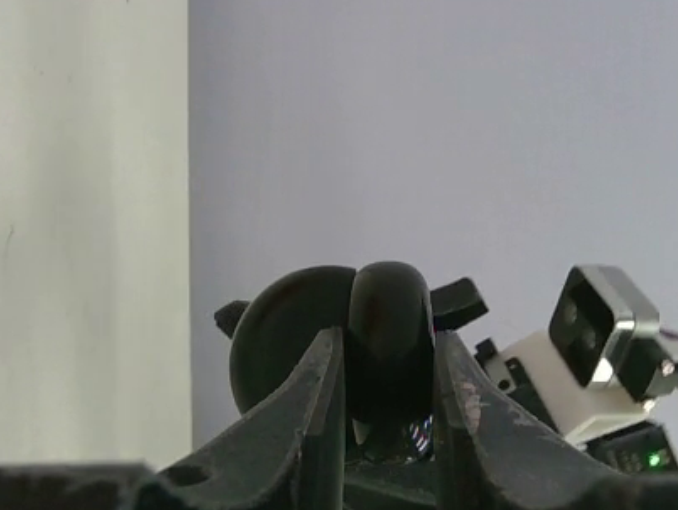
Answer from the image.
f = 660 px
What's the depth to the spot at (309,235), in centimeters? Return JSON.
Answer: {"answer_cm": 76.7}
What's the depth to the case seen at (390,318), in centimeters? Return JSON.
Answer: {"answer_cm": 14.1}
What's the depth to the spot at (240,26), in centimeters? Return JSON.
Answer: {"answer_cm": 73.0}
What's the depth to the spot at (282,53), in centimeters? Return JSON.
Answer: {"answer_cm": 73.4}
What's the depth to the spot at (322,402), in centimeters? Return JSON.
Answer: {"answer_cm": 10.3}
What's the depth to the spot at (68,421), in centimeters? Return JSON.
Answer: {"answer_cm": 40.5}
